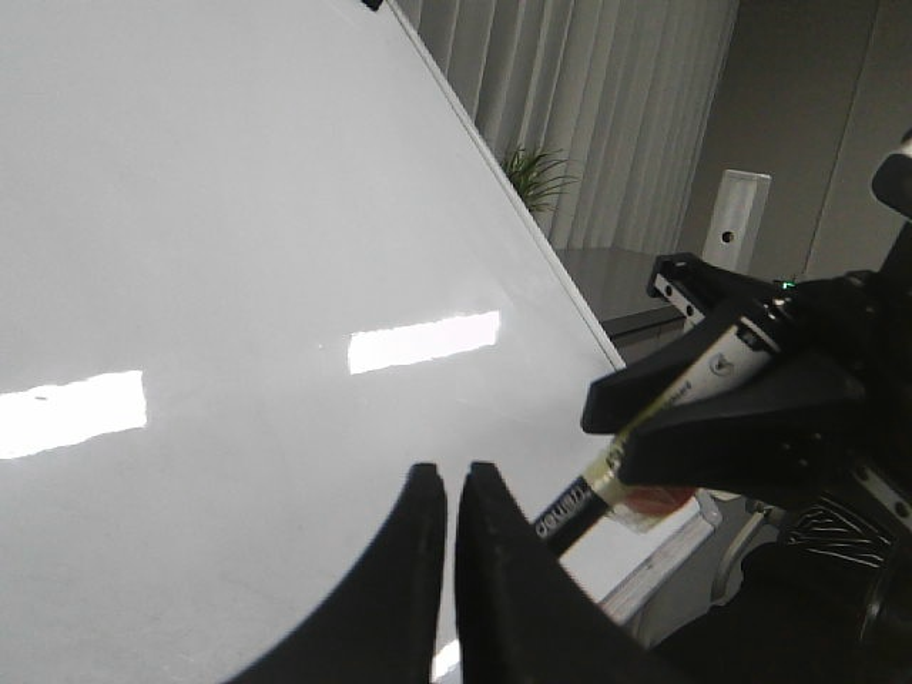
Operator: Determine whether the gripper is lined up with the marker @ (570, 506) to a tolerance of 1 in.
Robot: no
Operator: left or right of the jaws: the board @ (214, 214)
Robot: left
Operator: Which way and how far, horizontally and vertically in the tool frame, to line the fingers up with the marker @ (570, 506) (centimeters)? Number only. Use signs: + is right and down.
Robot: [3.8, 6.6]
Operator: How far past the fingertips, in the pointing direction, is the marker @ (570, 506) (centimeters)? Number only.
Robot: 9.2
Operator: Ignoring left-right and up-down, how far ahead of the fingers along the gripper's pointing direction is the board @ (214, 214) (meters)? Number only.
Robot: 0.305
